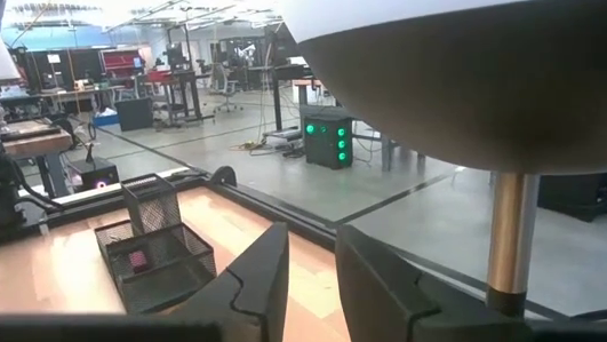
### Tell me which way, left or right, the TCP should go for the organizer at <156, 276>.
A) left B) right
A

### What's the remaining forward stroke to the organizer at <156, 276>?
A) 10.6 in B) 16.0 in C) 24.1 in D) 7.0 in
A

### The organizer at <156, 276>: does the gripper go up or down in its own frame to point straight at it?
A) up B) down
B

